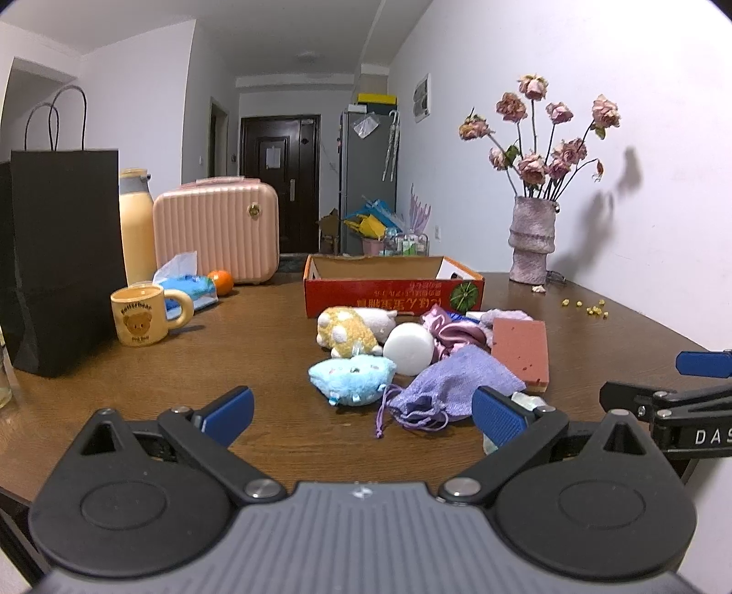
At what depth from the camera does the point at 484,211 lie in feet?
5.167

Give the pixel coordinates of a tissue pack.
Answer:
(189, 287)

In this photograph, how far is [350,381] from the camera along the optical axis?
13.45 inches

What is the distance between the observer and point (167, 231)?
697 mm

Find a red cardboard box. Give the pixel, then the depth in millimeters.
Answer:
(394, 292), 595 millimeters

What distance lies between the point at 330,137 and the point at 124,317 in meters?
4.871

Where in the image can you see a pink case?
(217,226)

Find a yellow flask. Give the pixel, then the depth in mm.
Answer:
(135, 224), 689 mm

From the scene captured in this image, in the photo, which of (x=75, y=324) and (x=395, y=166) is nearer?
(x=75, y=324)

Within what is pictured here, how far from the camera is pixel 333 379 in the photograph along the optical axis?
0.346 metres

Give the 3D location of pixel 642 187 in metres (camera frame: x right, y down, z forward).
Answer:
(0.716, -0.305, 0.624)

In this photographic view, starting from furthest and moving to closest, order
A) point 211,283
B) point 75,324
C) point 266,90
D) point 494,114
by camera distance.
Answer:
1. point 266,90
2. point 494,114
3. point 211,283
4. point 75,324

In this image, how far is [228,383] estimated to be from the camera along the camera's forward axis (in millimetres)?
387

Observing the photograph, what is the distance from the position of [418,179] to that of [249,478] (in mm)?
2771

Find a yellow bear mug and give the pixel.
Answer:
(141,315)

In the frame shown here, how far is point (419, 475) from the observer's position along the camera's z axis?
0.260 meters

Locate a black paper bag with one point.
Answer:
(59, 256)

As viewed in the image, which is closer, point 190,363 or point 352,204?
point 190,363

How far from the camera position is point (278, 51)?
3.167 m

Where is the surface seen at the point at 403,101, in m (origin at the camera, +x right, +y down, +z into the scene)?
(0.375, -1.929, 2.819)

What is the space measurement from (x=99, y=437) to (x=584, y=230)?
1.144 meters

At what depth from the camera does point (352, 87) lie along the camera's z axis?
13.837 feet

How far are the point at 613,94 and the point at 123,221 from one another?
53.63 inches
